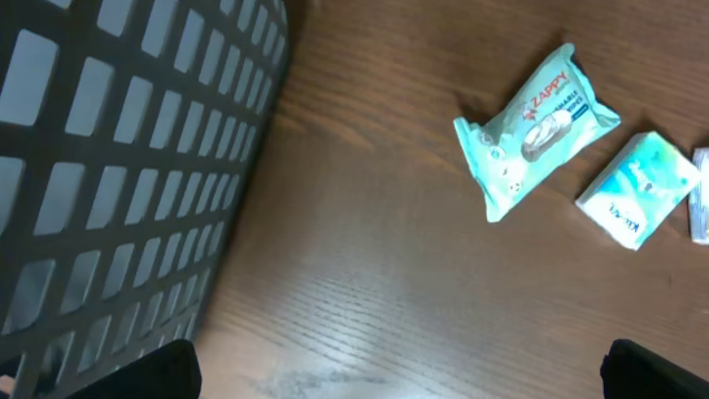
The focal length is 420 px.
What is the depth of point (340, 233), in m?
0.350
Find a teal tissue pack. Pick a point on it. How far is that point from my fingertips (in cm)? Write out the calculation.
Where the fingertips would meet: pixel (392, 364), depth ≈ 9.5 cm
Teal tissue pack: pixel (553, 118), depth ≈ 29.7 cm
Ahead = object depth − fingertip depth = 29.7 − 9.5 = 20.2 cm
Right of the fingertips ≈ 11.2 cm
Down from the fingertips ≈ -10.2 cm
Total distance = √(ahead² + right² + down²) = √(20.2² + 11.2² + (-10.2)²) = 25.2 cm
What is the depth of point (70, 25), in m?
0.125
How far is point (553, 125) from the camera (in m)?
0.298
